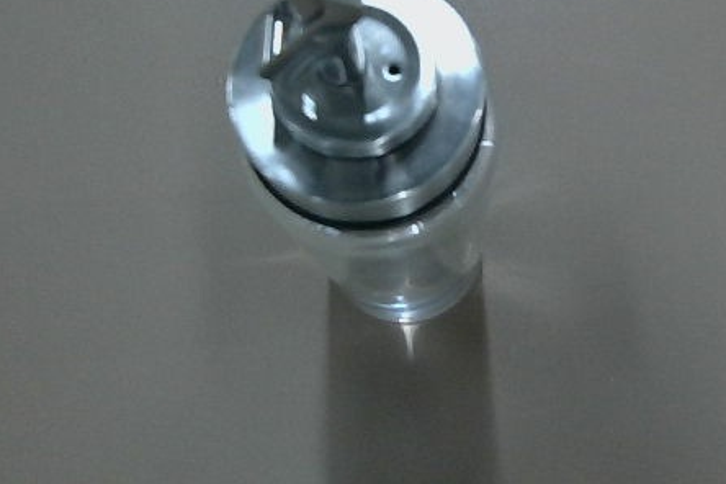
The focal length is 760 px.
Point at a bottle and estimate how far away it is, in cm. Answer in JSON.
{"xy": [360, 112], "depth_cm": 14.1}
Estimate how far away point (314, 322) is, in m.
0.295
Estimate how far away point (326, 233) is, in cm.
15.7
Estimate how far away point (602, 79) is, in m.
0.330
